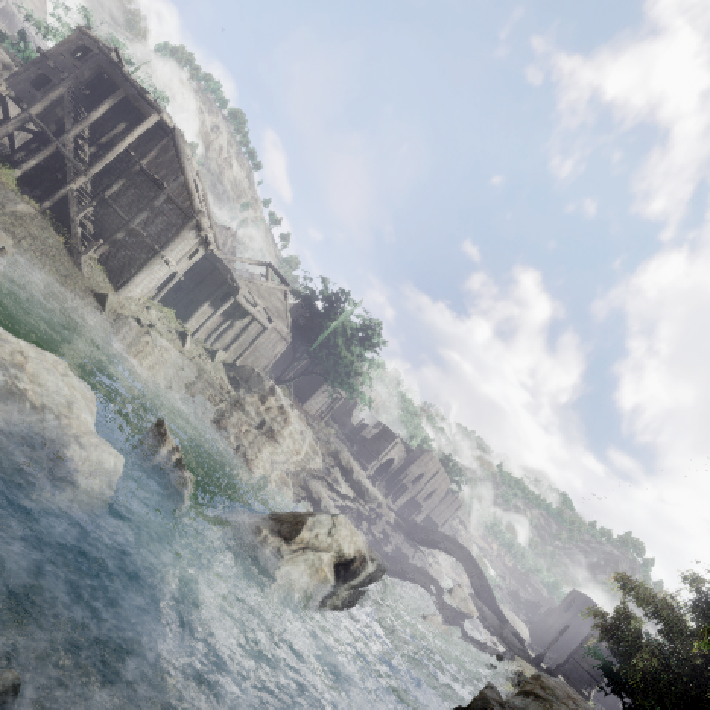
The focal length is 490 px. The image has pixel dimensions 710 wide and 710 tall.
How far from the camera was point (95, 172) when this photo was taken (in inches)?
1051

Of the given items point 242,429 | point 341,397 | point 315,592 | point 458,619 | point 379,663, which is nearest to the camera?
point 315,592

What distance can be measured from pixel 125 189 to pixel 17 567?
26.1 m

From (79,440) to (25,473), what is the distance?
154cm

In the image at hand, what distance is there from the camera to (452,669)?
23929 millimetres

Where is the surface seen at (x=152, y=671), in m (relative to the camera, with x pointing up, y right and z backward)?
(-5.60, -3.60, -8.26)

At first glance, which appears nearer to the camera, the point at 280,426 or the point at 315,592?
the point at 315,592

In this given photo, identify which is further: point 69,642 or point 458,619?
point 458,619

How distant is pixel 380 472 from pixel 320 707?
55050 mm

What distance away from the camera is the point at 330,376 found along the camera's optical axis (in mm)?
49009

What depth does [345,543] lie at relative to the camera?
57.6 feet

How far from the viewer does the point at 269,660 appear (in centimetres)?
1244

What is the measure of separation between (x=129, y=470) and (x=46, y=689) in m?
8.91

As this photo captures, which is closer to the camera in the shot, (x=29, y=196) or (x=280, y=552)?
(x=280, y=552)

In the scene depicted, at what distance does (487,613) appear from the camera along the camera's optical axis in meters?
49.7

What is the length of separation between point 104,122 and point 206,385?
56.1ft

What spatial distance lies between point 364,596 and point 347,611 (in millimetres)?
1699

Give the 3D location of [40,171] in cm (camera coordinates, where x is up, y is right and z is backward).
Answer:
(1079, -1865, -2829)

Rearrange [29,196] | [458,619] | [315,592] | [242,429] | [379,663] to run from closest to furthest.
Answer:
[315,592] → [379,663] → [29,196] → [242,429] → [458,619]

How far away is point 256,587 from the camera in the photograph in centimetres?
1508

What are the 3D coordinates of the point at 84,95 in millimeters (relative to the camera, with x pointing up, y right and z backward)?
(16642, -17498, -31125)

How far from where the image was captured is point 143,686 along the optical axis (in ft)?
25.2

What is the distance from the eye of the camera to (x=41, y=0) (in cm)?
5654
